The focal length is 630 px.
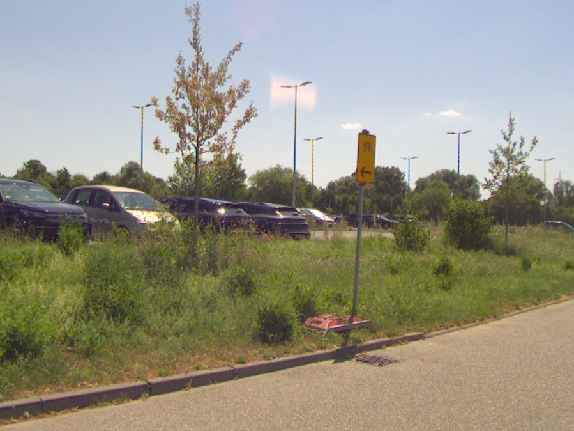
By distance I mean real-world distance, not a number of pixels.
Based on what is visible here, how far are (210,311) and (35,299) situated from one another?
83.6 inches

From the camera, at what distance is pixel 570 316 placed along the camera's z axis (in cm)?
1139

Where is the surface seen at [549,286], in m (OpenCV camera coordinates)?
(5.59, 1.48, 14.54)

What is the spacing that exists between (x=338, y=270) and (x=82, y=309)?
5.48 metres

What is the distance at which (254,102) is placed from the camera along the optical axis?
444 inches

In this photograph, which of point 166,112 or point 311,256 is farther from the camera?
point 311,256

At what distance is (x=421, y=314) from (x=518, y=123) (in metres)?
15.4

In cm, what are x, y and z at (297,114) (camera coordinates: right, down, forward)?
(67, -694, 4606)

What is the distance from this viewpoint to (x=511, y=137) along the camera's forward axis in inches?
911

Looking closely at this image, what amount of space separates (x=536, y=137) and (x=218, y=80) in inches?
588

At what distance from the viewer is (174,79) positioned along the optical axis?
1154 cm

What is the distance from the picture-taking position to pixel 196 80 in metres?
10.2

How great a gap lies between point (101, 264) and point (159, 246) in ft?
11.3

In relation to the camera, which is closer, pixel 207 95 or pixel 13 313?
pixel 13 313

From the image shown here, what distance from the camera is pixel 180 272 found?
30.7 feet

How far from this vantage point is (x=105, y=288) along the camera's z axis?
7.64 m

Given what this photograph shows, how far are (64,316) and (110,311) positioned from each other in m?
0.53

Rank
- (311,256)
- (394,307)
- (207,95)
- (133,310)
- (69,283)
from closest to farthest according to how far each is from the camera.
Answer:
1. (133,310)
2. (69,283)
3. (394,307)
4. (207,95)
5. (311,256)

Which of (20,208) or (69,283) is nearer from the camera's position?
(69,283)

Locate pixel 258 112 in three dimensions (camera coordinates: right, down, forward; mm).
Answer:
(-531, -1767, 11314)

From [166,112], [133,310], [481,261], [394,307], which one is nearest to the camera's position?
[133,310]

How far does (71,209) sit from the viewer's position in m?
13.4

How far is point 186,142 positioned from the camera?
37.1ft
